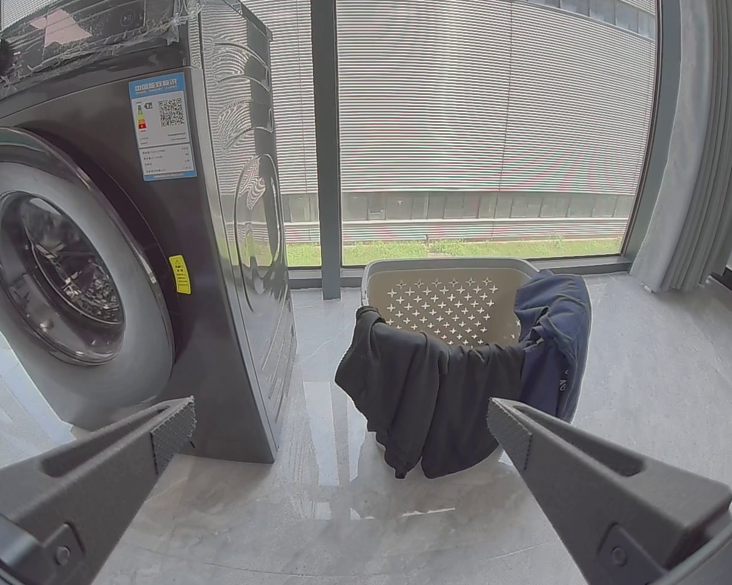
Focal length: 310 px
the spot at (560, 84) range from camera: 0.945 m
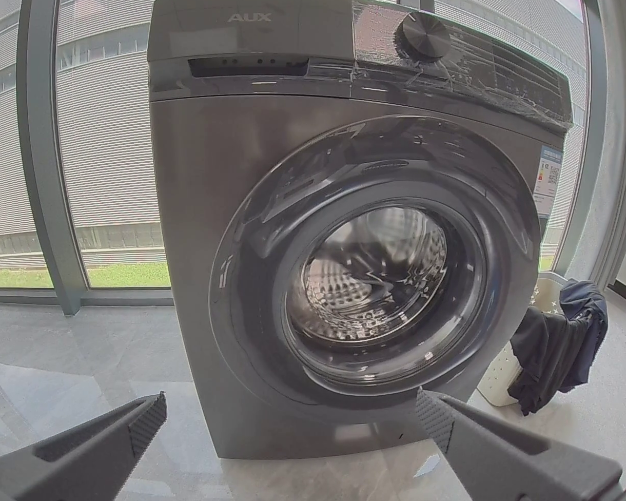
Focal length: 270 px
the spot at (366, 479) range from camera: 0.497 m
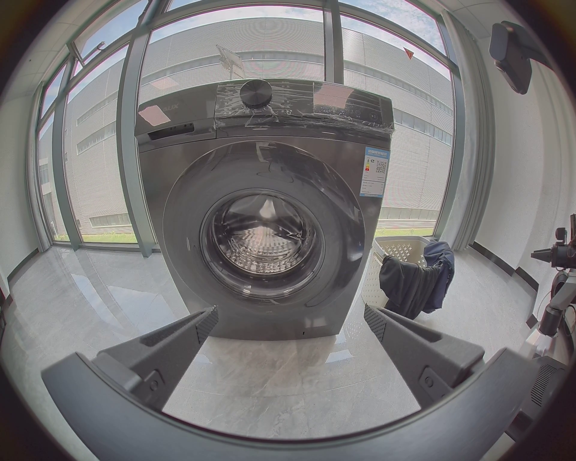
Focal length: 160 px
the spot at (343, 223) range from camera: 0.316 m
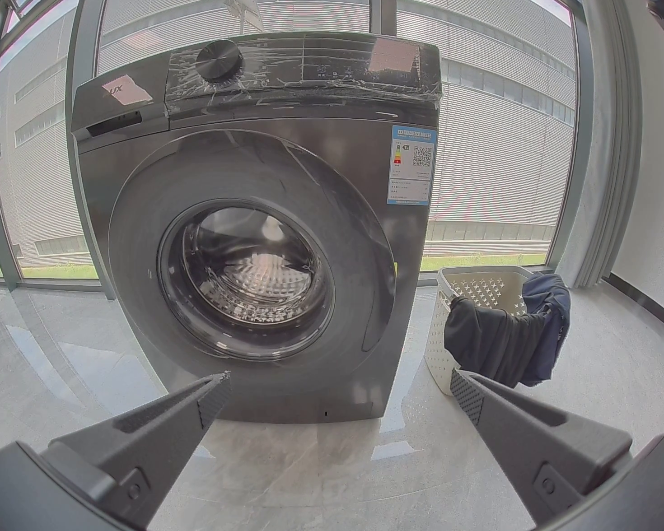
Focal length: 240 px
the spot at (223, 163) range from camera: 0.259 m
